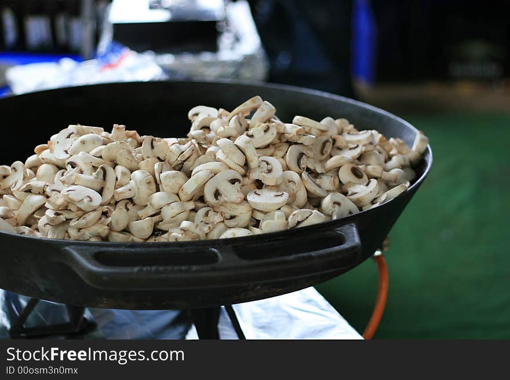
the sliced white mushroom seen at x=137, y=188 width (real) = 0.036 m.
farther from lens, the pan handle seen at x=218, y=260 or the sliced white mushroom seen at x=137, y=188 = The sliced white mushroom.
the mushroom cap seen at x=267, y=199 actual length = 0.042 m.
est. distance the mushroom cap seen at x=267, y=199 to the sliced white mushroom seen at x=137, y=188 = 0.133 m.
